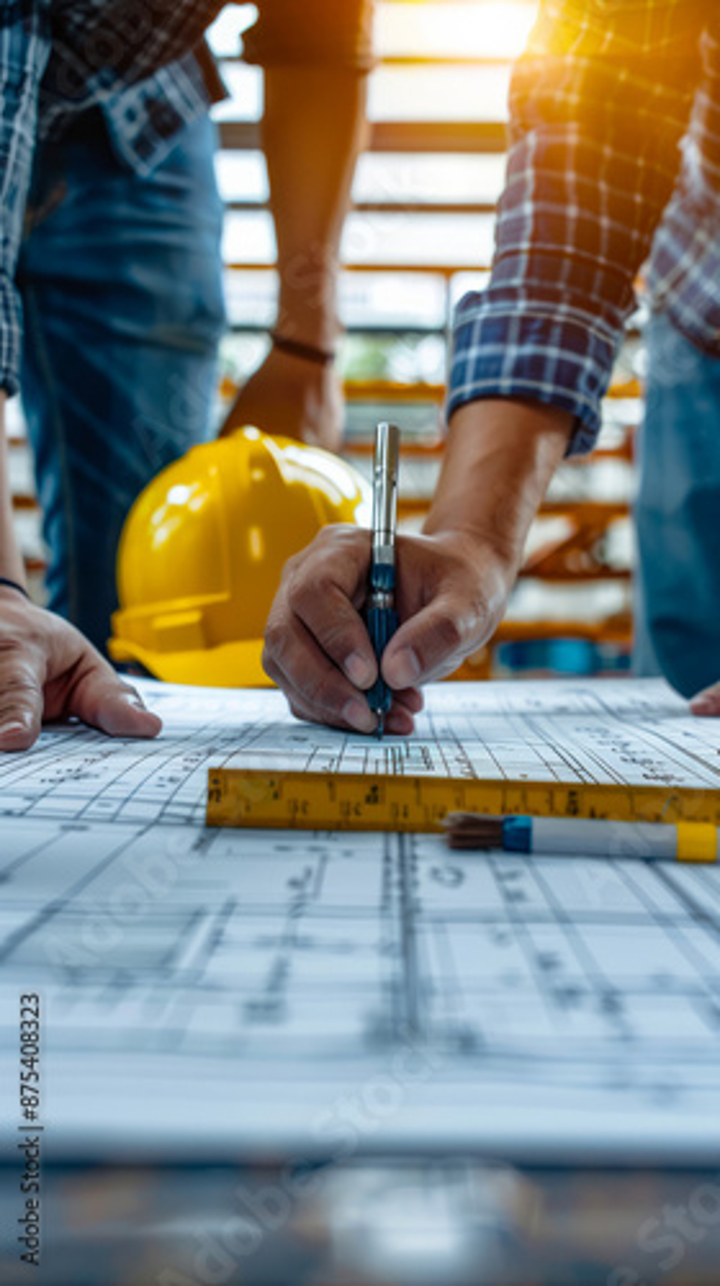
1. Next: overall length of the pen near (384, 561). Roughly is fine.
17 cm
2. distance the blue jeans near (117, 343) and the pen near (384, 561)
Roughly is fine.
50 cm
3. Would a 3 cm slot accommodate the pen near (384, 561) widthwise? True or false?
True
